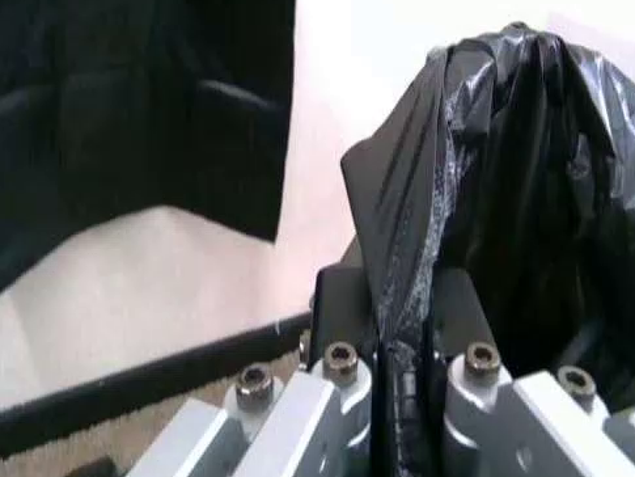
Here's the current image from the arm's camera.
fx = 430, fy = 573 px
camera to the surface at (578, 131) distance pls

I'd estimate 0.138 m.

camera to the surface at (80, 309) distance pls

I'd estimate 0.477 m.

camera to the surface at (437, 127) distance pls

I'd estimate 0.109 m.

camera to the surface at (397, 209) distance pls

I'd estimate 0.104 m.

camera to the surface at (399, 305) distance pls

I'd estimate 0.095 m.

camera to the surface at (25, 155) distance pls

I'd estimate 0.350 m.

